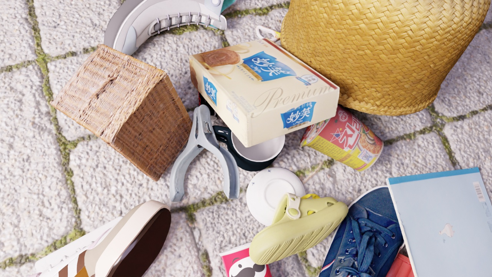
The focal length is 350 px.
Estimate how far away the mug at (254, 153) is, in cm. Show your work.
Edges: (213, 131), (285, 141)
Physical size parallel to the image plane ≈ 11.9 cm
Size in pixels = sqrt((285 - 213)^2 + (141 - 131)^2) = 73 px
Distance from the camera = focal length * physical size / size in pixels = 350 * 11.9 / 73 = 57.1 cm
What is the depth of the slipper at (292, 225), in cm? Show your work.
Edges: (251, 258), (347, 206)
Physical size parallel to the image plane ≈ 16.8 cm
Size in pixels = sqrt((347 - 251)^2 + (258 - 206)^2) = 109 px
Distance from the camera = focal length * physical size / size in pixels = 350 * 16.8 / 109 = 53.9 cm
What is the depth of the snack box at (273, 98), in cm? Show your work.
Edges: (189, 57), (335, 112)
Physical size parallel to the image plane ≈ 24.4 cm
Size in pixels = sqrt((335 - 189)^2 + (112 - 57)^2) = 156 px
Distance from the camera = focal length * physical size / size in pixels = 350 * 24.4 / 156 = 54.7 cm
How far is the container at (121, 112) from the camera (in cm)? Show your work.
Edges: (79, 67), (184, 144)
Physical size parallel to the image plane ≈ 19.4 cm
Size in pixels = sqrt((184 - 79)^2 + (144 - 67)^2) = 130 px
Distance from the camera = focal length * physical size / size in pixels = 350 * 19.4 / 130 = 52.2 cm
